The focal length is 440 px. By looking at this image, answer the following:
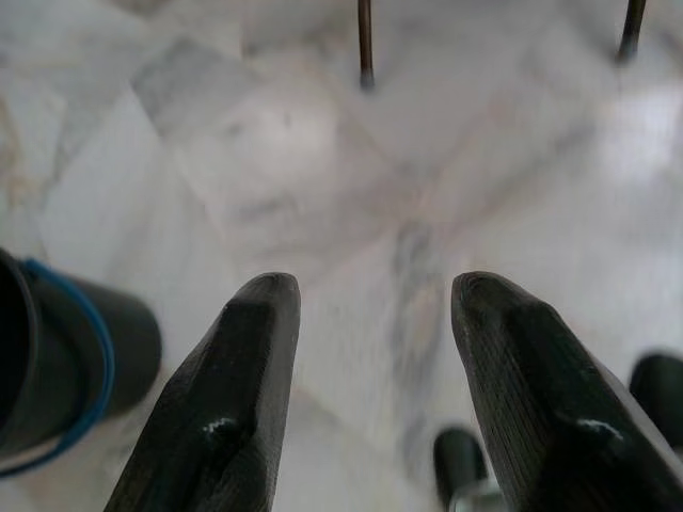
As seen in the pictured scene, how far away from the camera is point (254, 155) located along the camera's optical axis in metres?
0.822

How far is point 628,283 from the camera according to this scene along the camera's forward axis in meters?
0.613

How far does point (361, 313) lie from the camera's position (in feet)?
2.273

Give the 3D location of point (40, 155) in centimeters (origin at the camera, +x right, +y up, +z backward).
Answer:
(-64.9, 21.5, -92.7)

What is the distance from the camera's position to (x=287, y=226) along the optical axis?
2.540ft

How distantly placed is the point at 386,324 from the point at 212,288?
32.5cm

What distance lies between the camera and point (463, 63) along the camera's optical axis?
0.797m

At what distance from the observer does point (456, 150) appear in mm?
735

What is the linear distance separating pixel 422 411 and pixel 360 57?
608 mm

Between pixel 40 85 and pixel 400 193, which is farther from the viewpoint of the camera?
pixel 40 85

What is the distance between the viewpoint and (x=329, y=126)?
0.805 m

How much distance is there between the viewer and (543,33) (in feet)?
2.559

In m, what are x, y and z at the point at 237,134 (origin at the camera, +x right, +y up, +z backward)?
(-0.206, 0.232, -0.836)

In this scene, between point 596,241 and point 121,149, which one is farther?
point 121,149

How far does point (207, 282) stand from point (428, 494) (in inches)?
19.73

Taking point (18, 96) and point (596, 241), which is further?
point (18, 96)

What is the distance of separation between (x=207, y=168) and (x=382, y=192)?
0.346 meters

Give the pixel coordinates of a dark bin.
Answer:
(53, 362)
